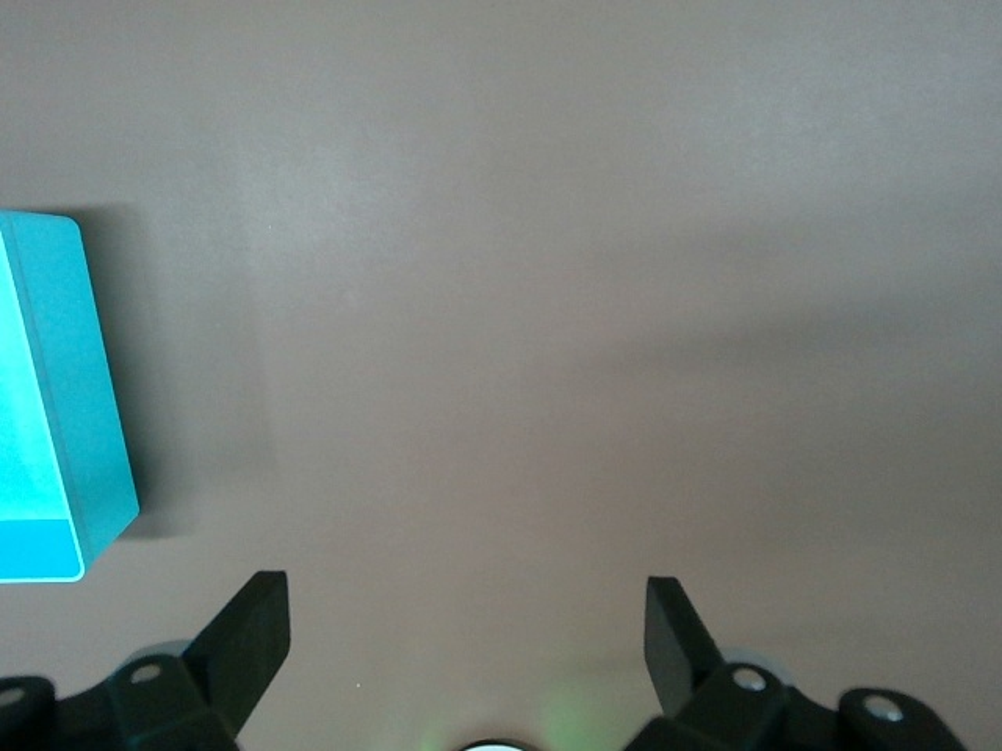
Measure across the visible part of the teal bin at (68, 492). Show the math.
Actual size ~ 31.9 cm
Opposite edges: (68, 219), (68, 581)
Size in pixels = 581 - 219 = 362 px
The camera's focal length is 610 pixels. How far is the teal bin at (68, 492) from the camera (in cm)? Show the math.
Depth = focal length * actual size / size in pixels = 610 * 31.9 / 362 = 53.8 cm
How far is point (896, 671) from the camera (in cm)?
66.5
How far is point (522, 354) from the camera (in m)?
0.574
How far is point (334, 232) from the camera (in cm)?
54.6
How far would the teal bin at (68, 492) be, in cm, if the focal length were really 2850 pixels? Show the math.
Depth = focal length * actual size / size in pixels = 2850 * 31.9 / 362 = 251.1 cm
